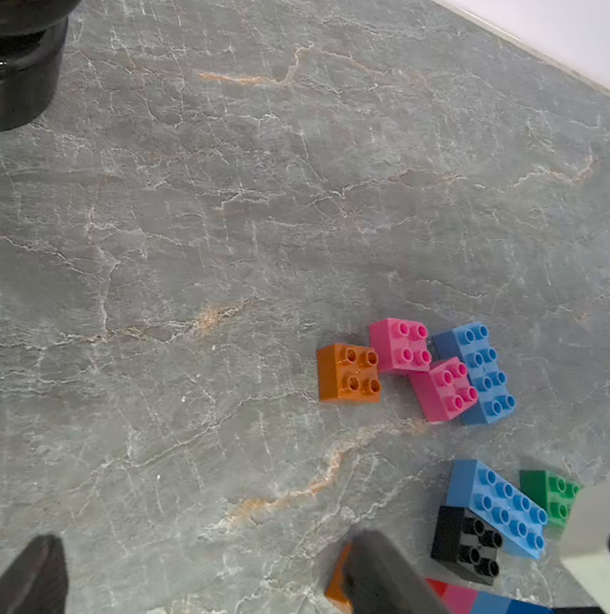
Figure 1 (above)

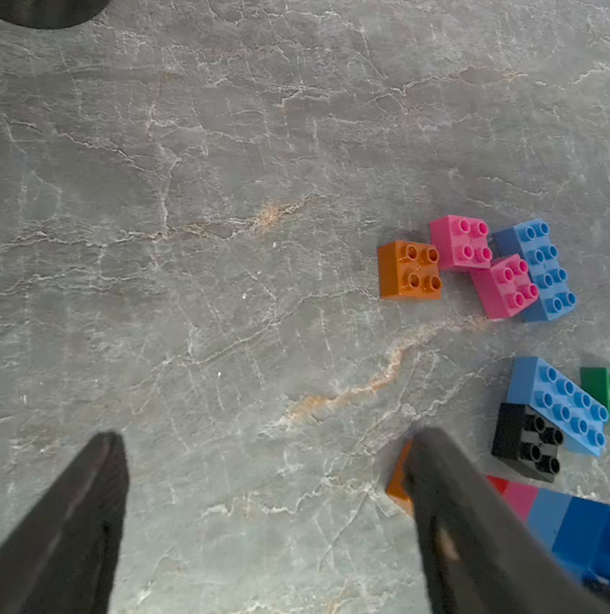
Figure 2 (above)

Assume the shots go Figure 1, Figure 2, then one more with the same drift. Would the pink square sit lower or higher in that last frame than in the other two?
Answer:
higher
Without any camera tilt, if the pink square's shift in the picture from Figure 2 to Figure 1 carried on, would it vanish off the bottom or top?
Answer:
bottom
